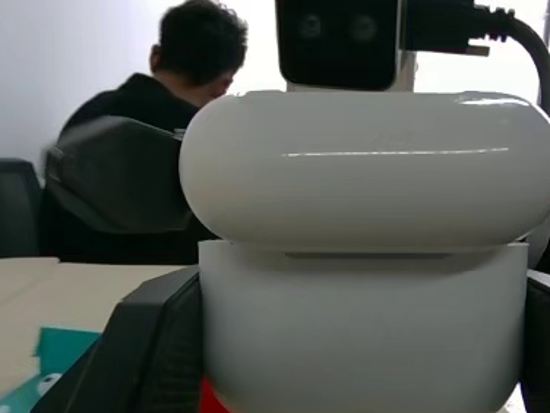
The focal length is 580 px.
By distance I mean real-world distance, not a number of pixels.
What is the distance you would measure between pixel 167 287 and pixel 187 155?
20 millimetres

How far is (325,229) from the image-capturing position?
0.08 meters

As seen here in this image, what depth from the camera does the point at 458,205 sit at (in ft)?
0.25

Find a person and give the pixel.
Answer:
[167, 116]

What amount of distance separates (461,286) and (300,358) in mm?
26

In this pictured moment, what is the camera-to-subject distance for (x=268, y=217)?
0.08 meters

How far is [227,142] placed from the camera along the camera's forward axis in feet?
0.27

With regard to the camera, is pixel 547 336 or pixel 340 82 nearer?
pixel 547 336

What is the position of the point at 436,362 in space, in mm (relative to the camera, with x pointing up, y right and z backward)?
(-23, 23, -80)

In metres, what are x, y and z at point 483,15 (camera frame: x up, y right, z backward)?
(0.058, 0.063, -0.175)

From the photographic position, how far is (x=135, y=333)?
7.4 centimetres

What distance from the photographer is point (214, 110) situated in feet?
0.28

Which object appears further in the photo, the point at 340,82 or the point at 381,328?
the point at 340,82

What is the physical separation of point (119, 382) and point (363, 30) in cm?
14.2

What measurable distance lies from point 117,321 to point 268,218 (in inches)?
0.95

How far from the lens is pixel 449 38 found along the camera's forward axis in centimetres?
18.1

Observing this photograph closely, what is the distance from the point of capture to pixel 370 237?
0.08 m
